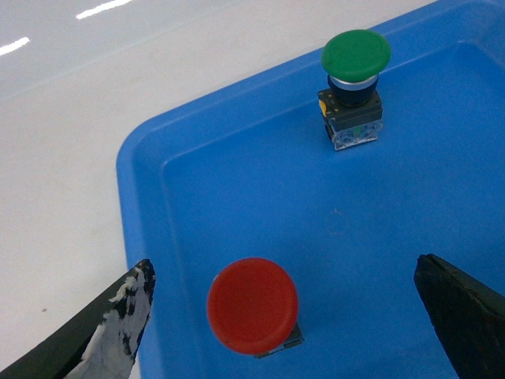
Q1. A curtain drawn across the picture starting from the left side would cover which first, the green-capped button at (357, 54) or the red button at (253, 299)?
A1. the red button

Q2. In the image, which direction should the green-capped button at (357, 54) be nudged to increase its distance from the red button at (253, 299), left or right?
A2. right

